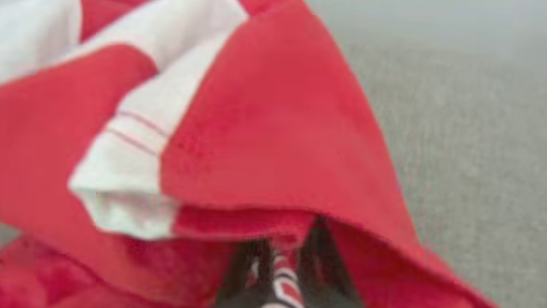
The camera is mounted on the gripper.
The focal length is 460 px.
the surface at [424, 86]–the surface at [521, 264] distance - 3 inches
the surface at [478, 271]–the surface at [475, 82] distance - 3 inches
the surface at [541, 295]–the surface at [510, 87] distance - 3 inches
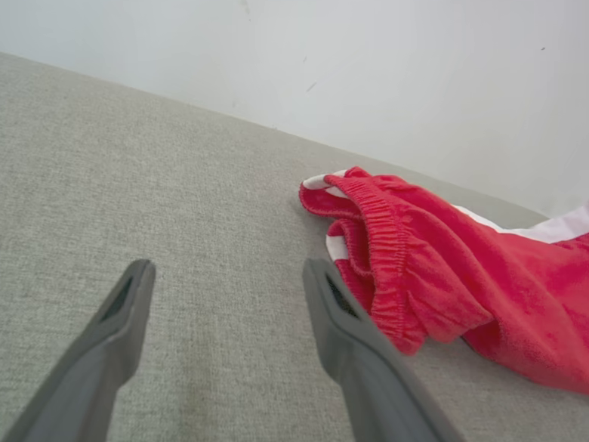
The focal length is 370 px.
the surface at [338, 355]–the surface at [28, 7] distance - 24 inches
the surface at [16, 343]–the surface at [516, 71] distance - 33 inches
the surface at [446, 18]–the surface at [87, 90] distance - 23 inches
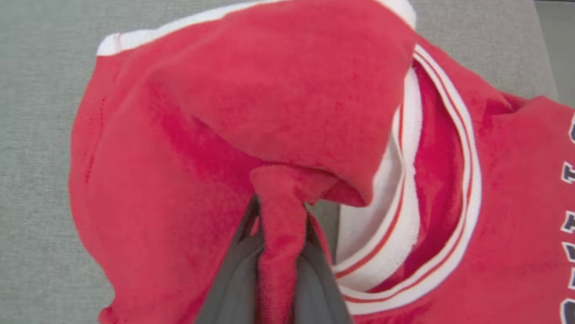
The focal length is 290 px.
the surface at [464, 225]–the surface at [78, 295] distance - 10 inches
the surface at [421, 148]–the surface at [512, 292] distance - 4 inches
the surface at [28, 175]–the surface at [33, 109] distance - 2 inches
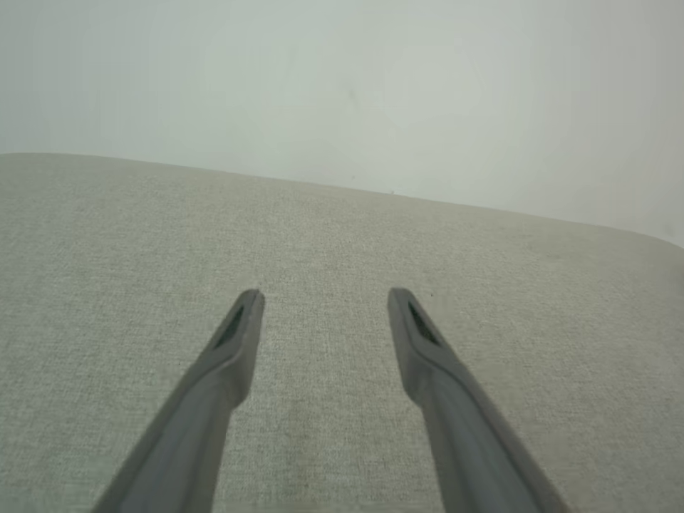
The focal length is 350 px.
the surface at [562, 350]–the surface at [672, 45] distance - 29 inches
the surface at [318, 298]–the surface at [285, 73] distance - 19 inches
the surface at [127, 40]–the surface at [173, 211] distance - 16 inches
